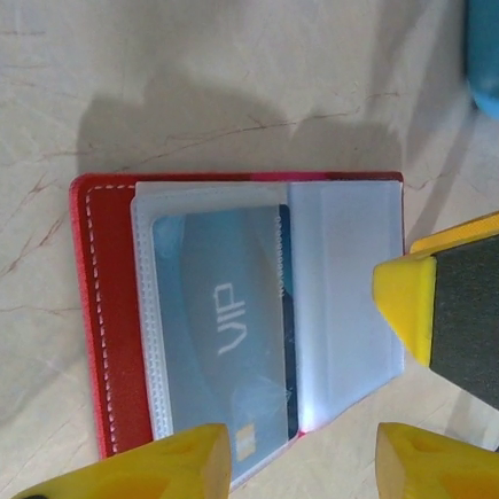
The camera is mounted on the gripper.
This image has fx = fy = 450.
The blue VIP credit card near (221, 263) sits 13cm from the camera.
